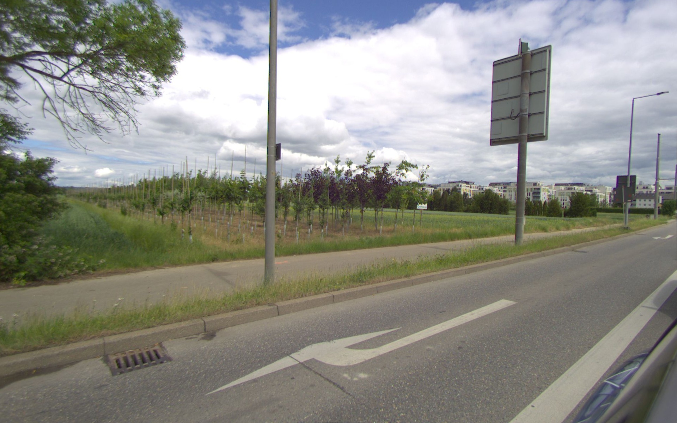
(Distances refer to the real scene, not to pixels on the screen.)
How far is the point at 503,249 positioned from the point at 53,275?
12131 mm

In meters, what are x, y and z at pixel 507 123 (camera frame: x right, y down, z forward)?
(7.14, -3.34, 14.42)

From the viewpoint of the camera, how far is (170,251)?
13.4 meters

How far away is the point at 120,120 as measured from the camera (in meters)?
8.39

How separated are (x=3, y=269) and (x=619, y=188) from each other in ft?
101

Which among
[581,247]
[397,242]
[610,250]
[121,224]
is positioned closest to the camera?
[610,250]

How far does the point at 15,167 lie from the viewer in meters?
7.99

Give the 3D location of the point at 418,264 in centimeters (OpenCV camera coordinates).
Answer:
(195, 126, 806)

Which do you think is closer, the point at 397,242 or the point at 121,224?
the point at 397,242

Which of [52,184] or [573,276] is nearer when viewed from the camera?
[573,276]

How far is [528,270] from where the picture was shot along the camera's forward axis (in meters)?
8.38

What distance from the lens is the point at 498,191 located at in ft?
237

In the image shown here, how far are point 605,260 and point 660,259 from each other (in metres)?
1.96

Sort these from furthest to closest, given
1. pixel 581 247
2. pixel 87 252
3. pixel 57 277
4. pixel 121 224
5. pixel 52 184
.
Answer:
1. pixel 121 224
2. pixel 581 247
3. pixel 87 252
4. pixel 52 184
5. pixel 57 277

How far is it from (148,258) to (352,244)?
851 centimetres

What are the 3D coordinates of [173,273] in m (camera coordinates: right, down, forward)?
(-4.28, 1.69, 9.32)

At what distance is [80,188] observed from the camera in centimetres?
7140

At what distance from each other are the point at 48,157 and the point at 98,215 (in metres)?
20.7

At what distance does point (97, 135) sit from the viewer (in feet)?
35.0

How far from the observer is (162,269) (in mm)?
9972

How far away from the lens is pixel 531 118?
13.7 m

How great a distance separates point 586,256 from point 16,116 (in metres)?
17.0

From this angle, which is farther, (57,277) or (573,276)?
(57,277)
